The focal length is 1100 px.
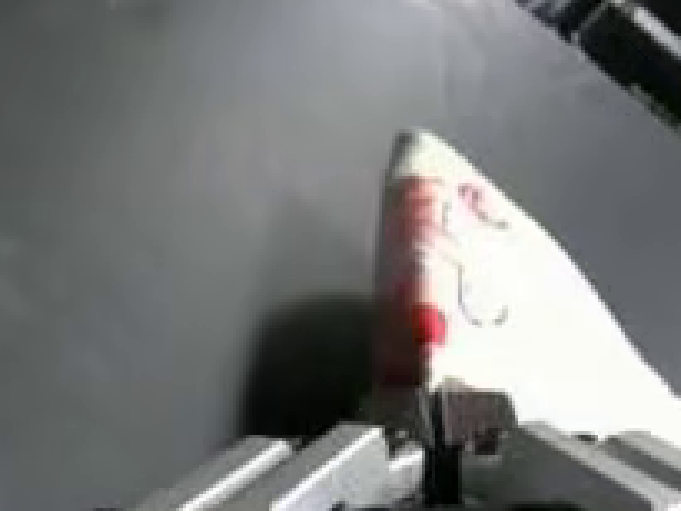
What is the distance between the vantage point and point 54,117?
253 mm

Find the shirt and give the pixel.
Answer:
(559, 333)

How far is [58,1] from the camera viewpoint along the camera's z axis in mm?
288

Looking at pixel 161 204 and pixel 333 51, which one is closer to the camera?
pixel 161 204

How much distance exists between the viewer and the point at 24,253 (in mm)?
217

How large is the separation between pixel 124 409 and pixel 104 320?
0.068 ft

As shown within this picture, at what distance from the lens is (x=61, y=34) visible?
0.279 meters

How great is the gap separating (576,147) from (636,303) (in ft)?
0.340

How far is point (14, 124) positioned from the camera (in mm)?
241

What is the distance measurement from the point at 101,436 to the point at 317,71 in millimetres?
196

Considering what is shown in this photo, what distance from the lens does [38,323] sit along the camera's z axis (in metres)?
0.206

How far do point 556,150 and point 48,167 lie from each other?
284 mm

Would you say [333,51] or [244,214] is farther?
[333,51]

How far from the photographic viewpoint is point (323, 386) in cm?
25.5

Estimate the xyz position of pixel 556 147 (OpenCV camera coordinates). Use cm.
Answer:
(9.6, -4.8, 47.7)

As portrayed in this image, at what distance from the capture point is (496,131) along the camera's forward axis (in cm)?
44.6

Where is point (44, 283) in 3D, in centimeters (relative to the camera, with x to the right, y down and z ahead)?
(-5.7, 0.5, 21.5)
